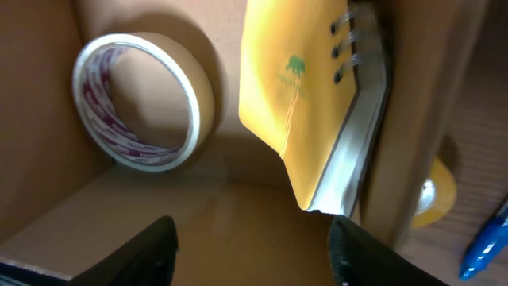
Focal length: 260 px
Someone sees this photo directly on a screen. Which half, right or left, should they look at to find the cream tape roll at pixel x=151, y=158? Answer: Left
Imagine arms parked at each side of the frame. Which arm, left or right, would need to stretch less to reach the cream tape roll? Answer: Left
